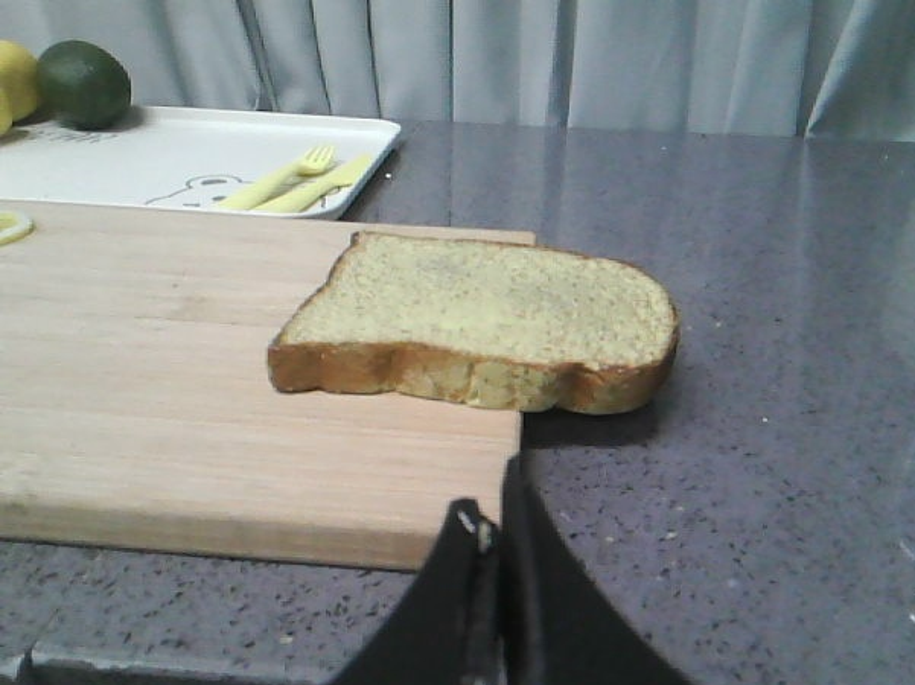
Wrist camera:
range to the wooden cutting board at 149,434 from gripper tips = 161 mm.
the bread at 478,323 fingertip range = 166 mm.
